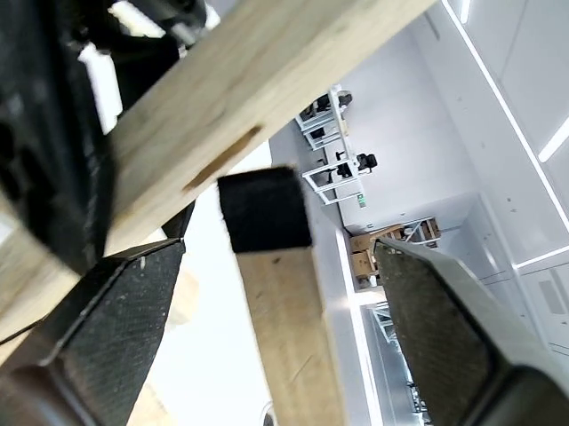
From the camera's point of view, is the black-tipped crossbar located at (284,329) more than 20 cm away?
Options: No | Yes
No

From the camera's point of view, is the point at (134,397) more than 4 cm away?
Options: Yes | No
Yes

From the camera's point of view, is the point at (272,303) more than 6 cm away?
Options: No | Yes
Yes

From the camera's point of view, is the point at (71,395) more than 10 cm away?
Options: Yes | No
No

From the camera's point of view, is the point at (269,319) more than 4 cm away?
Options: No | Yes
Yes

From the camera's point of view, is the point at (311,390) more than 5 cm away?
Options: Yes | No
Yes

